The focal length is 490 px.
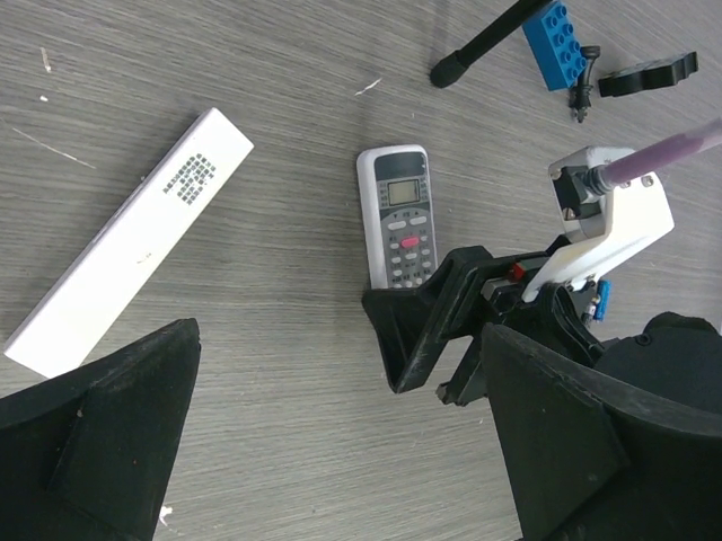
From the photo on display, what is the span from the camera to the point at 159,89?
253 millimetres

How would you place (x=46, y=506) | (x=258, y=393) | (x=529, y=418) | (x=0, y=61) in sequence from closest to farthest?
(x=46, y=506)
(x=529, y=418)
(x=0, y=61)
(x=258, y=393)

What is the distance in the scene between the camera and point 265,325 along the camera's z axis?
0.991 feet

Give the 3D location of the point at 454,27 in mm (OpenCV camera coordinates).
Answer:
(70, -183, 367)

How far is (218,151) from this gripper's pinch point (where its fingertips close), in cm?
14.5

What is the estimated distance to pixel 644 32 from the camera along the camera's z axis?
52.1 centimetres

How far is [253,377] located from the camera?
0.987ft

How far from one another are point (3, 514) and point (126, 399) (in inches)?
1.42

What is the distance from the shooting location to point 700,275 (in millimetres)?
665

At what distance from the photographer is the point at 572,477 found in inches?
3.61

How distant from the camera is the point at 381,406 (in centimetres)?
36.4

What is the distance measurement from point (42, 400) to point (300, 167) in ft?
0.784

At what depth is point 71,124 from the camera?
231 millimetres

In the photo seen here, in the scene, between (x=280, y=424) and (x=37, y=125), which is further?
(x=280, y=424)

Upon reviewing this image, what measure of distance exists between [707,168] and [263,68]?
62.5 cm

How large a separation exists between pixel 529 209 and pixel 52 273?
0.371 meters

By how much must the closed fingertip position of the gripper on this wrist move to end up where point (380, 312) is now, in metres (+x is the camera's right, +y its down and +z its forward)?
(0.020, 0.009, 0.165)

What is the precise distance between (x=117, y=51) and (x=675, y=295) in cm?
66.8

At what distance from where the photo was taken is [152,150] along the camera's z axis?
0.254 meters

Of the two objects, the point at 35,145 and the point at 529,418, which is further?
the point at 35,145

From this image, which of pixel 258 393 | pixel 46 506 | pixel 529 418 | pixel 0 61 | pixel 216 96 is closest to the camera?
pixel 46 506

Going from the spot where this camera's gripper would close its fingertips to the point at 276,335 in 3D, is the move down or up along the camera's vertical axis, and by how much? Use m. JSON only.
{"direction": "down", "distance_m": 0.022}

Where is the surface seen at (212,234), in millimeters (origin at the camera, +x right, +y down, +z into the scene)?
(-85, -20, 277)

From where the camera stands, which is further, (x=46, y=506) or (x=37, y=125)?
(x=37, y=125)

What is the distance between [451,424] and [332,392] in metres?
0.128

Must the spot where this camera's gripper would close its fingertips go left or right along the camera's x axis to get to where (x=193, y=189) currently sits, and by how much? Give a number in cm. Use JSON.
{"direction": "left", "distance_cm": 7.7}

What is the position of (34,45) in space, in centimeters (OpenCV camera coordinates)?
(-15.2, -10.4, 22.0)
